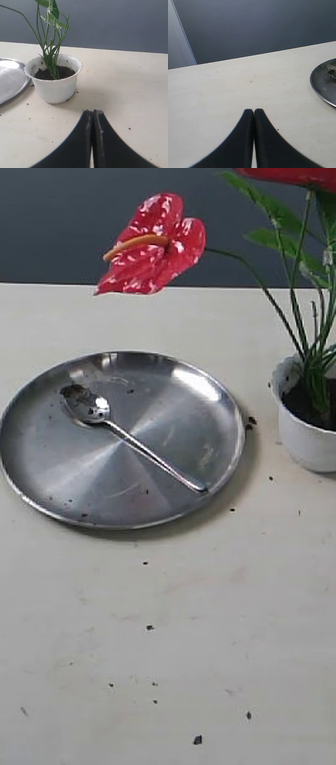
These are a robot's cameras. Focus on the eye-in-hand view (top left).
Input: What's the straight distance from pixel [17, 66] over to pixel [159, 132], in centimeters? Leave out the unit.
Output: 42.5
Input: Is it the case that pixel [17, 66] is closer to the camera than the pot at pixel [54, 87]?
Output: No
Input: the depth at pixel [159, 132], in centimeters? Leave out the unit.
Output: 33.2
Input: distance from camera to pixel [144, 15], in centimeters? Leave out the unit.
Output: 85.2
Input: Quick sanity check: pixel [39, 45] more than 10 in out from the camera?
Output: Yes
